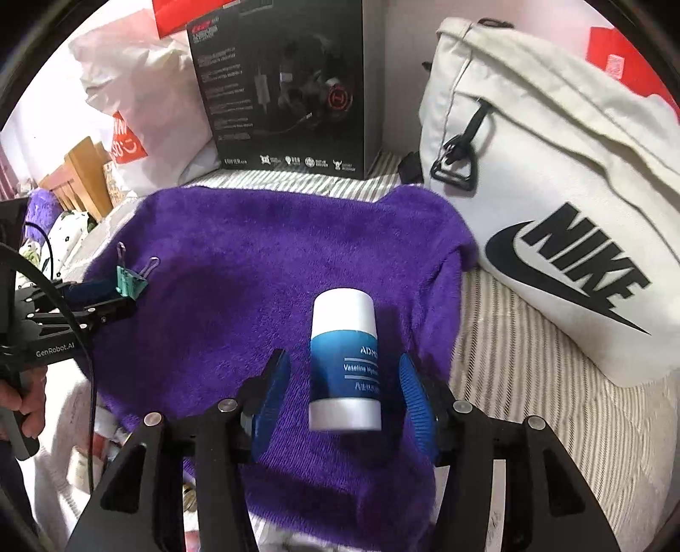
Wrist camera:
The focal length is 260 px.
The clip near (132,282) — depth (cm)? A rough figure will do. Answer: About 18 cm from the camera.
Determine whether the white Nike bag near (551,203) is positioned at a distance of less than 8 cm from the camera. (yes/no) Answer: no
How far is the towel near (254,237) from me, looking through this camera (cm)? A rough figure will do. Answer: It's about 22 cm away.
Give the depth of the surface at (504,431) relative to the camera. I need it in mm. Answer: Its depth is about 63 mm.
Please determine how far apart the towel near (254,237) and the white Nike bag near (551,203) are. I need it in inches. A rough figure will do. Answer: Somewhere around 9 in.
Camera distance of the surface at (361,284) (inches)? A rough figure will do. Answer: Maybe 7 in.
